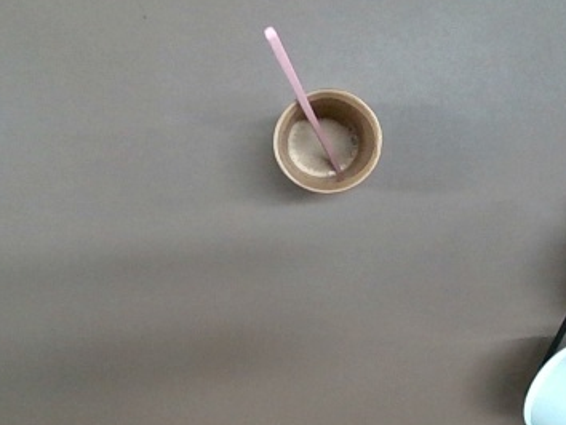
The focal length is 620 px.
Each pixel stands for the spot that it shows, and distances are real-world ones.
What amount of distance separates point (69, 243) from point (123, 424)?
19.8 cm

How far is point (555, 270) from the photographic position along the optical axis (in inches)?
23.58

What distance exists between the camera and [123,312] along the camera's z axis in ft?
2.06

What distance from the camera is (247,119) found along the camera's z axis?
1.967 feet

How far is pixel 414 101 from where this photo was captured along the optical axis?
1.932 feet

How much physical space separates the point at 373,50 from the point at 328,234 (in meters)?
0.18

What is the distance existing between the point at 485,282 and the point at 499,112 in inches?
6.48

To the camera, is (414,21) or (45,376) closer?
(414,21)

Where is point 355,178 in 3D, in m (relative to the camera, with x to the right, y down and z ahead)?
(0.057, -0.026, 0.481)

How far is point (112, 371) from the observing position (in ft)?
2.08

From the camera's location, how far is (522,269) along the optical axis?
601 mm

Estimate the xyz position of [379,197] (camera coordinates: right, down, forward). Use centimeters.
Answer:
(9.4, -1.4, 60.1)

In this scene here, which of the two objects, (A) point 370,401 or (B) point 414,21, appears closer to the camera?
(B) point 414,21

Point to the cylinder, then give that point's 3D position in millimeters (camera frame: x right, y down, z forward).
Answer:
(328, 144), at (43, -62, 581)

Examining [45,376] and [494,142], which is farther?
[45,376]

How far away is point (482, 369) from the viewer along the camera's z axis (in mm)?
614

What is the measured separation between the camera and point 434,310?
61.1 cm

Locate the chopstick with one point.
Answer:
[299, 88]

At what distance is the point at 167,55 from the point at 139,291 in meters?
0.23
